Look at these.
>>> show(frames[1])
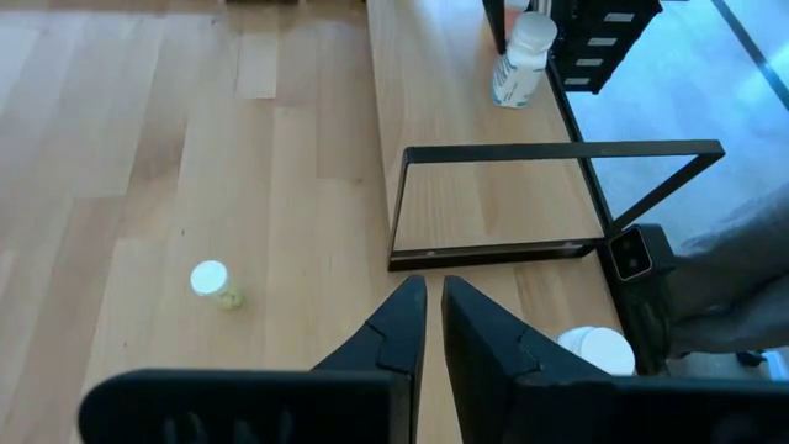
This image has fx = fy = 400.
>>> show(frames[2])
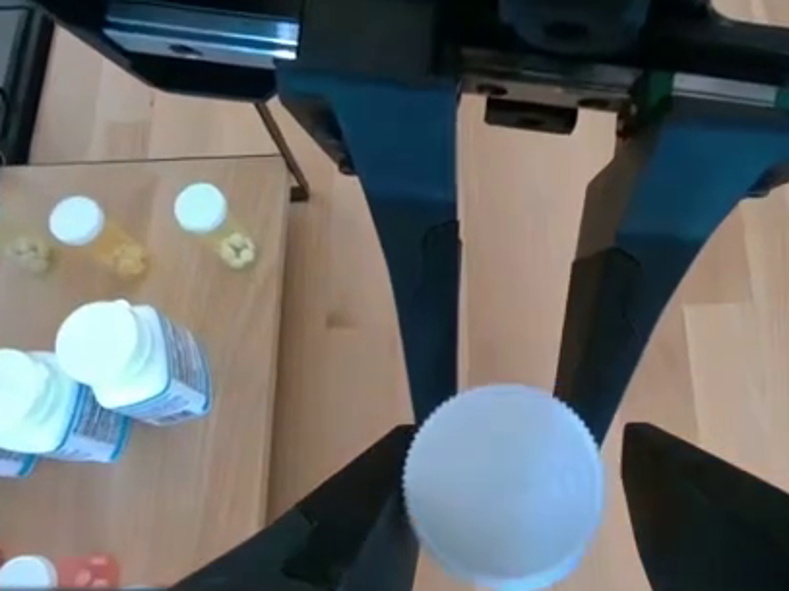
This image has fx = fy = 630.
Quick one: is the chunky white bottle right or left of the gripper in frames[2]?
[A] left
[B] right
A

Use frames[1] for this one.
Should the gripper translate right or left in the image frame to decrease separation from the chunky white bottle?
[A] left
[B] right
B

